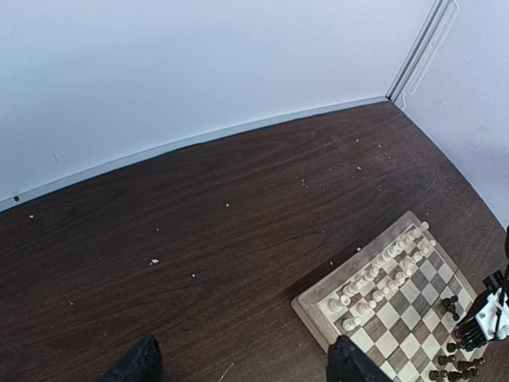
(1) Before grasping the board at (404, 335), should you move the gripper right?
Solution: Yes.
(2) if the hand moves 80 mm straight ahead, does it still fall short of the board at (404, 335)
Solution: Yes.
